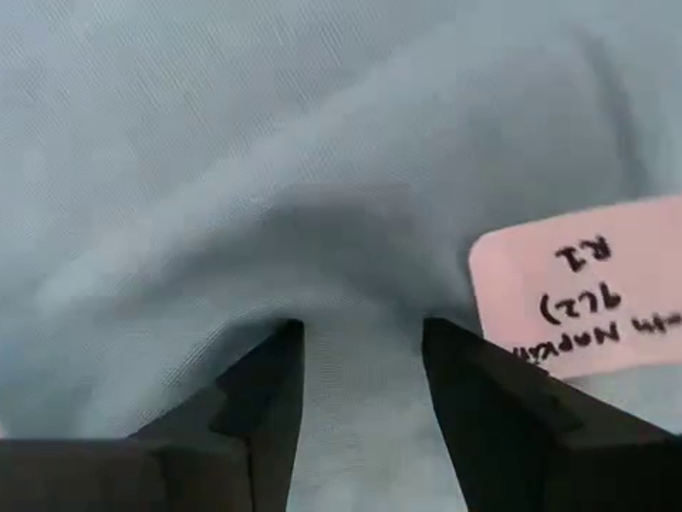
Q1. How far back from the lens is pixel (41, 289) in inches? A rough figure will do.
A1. About 4 in

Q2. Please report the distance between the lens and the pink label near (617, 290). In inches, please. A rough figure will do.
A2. About 4 in

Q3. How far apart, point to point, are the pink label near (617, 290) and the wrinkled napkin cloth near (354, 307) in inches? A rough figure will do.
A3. About 2 in

